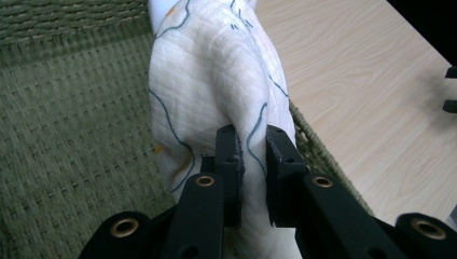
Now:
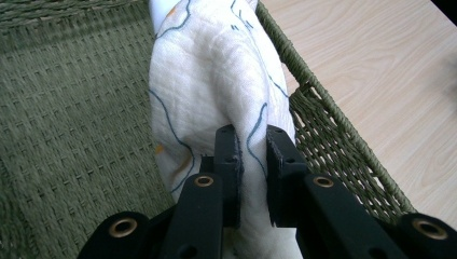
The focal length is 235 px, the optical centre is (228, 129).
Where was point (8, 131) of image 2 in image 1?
out of view
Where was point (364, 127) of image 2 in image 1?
[343, 140]
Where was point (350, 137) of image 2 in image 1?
[319, 151]
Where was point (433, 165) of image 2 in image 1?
[409, 176]
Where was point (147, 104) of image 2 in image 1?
[133, 118]
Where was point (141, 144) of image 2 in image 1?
[126, 157]
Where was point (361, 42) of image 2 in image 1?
[341, 59]
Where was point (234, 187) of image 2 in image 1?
on the gripper
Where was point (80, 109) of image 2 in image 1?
[67, 123]
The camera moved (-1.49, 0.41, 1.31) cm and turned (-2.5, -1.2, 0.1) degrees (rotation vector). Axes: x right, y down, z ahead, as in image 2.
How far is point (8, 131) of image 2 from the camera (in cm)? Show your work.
In image 1: out of view, so can't triangulate
Depth ≈ 22.5 cm
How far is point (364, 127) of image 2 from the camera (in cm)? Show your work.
In image 1: (343, 140)
Lens distortion: small
With the camera's turn undone = (343, 140) rotated by (2.5, 1.2, -0.1) degrees = (349, 130)
Disparity in x = 349 - 364 = -15 px
Pixels from centre = 349 - 228 = 121 px
Depth = (focal length × move right - pixels from centre × move ahead) / disparity = (235 × (-1.49) - 121 × 1.31) / (-15) = (-350.15 - 158.51) / (-15) = -508.66 / (-15) = 33.9 cm
